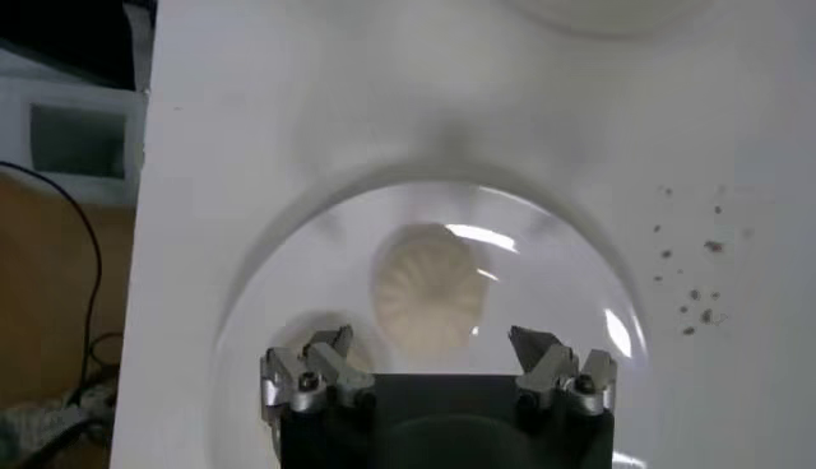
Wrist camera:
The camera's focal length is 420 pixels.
need width of the pleated bun near x=430, y=287
(in cm)
8.8
From the camera, how far is the pleated bun near x=430, y=287? (in cm)
30.8
